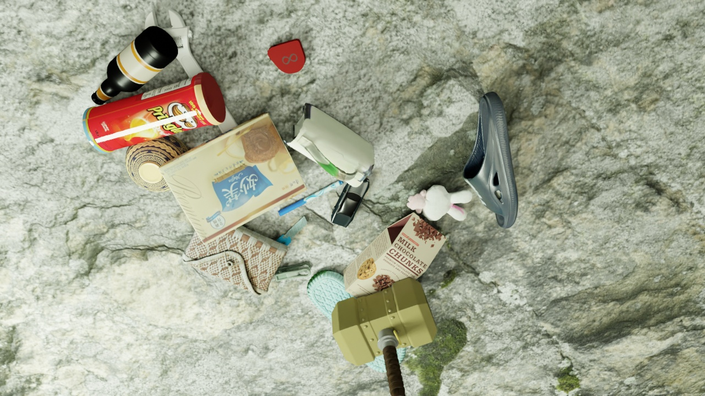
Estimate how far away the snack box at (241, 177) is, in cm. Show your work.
Edges: (179, 204), (287, 147)
Real size ~ 21.3 cm
Size in the image = sqrt((287 - 179)**2 + (204 - 147)**2) = 122 px
Focal length ~ 510 px
Distance = focal length * real size / size in the image = 510 * 21.3 / 122 = 89.0 cm
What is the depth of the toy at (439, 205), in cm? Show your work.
Edges: (406, 203), (466, 214)
Real size ~ 12.0 cm
Size in the image = sqrt((466 - 406)**2 + (214 - 203)**2) = 61 px
Distance = focal length * real size / size in the image = 510 * 12.0 / 61 = 100.3 cm
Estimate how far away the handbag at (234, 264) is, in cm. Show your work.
Edges: (192, 236), (275, 272)
Real size ~ 17.9 cm
Size in the image = sqrt((275 - 192)**2 + (272 - 236)**2) = 90 px
Distance = focal length * real size / size in the image = 510 * 17.9 / 90 = 101.4 cm
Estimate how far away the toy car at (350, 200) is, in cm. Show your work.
Edges: (366, 179), (342, 226)
Real size ~ 10.4 cm
Size in the image = sqrt((366 - 342)**2 + (226 - 179)**2) = 53 px
Distance = focal length * real size / size in the image = 510 * 10.4 / 53 = 100.1 cm
